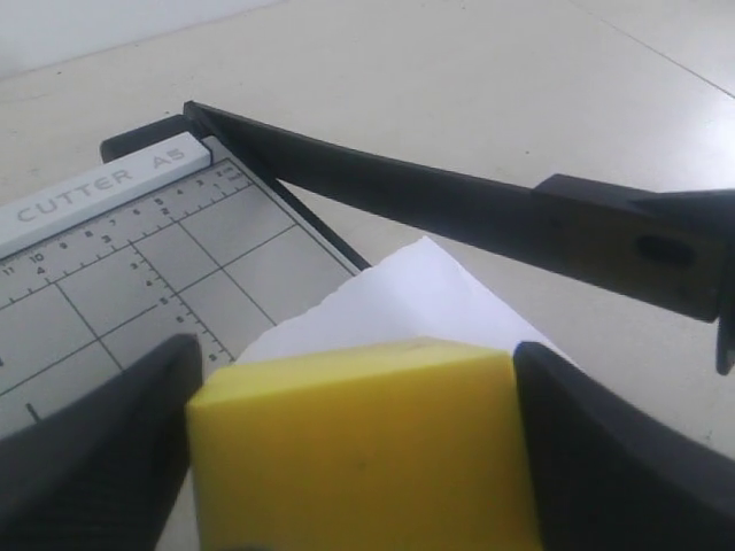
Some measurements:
Operator: What's the z-distance of the spot at column 221, row 512 from the camera (centimeters)?
Robot: Approximately 9.0 cm
Operator: What's the z-distance of the spot at column 651, row 147 from the camera (centimeters)?
Robot: Approximately 38.8 cm
Operator: What's the z-distance of the spot at column 178, row 118 from the camera (centimeters)?
Robot: Approximately 27.2 cm
Operator: What's the z-distance of the spot at column 496, row 520 from the camera (centimeters)?
Robot: Approximately 10.0 cm
Operator: What's the z-distance of the spot at column 29, row 130 from the camera (centimeters)?
Robot: Approximately 30.5 cm
Operator: What's the z-distance of the spot at column 411, row 237 from the camera (centimeters)?
Robot: Approximately 30.0 cm
